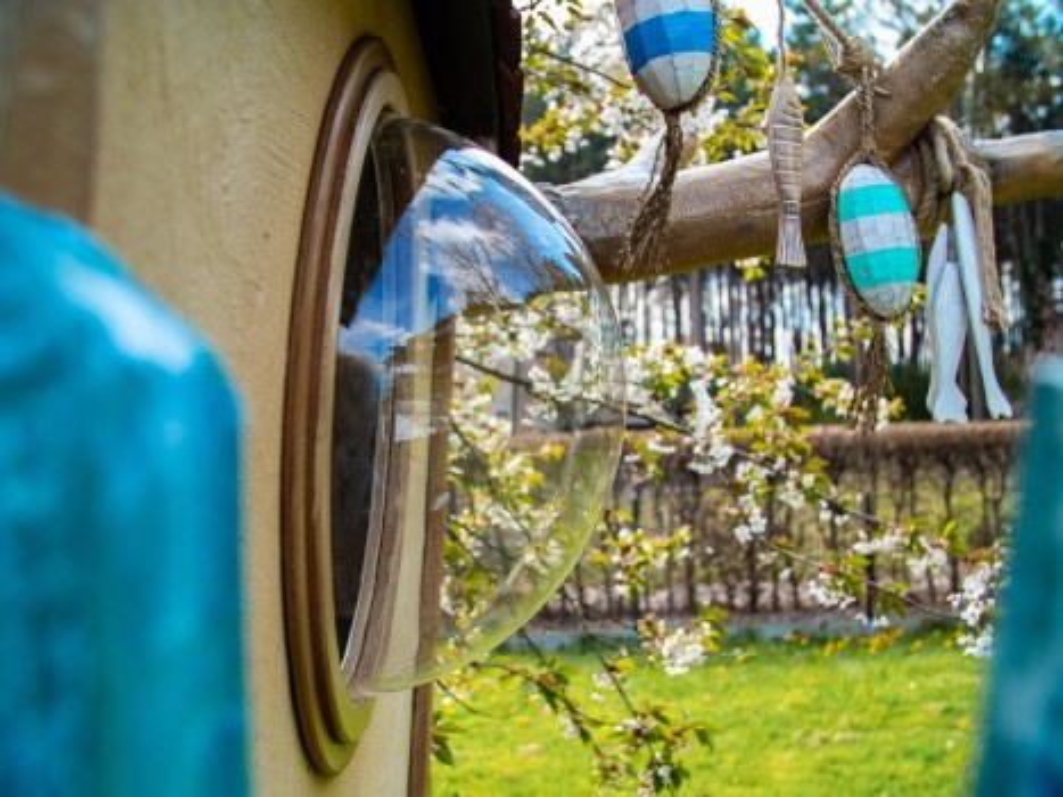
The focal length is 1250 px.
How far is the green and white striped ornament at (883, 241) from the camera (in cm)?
224.6
